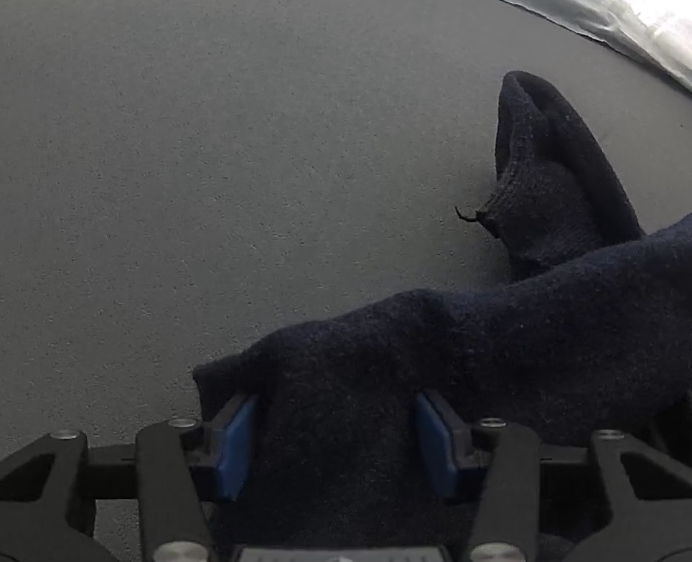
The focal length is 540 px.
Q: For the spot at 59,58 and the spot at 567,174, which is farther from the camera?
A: The spot at 59,58.
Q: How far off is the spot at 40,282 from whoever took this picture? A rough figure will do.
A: 21 cm.
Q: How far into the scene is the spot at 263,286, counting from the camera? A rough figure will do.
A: 24 cm.
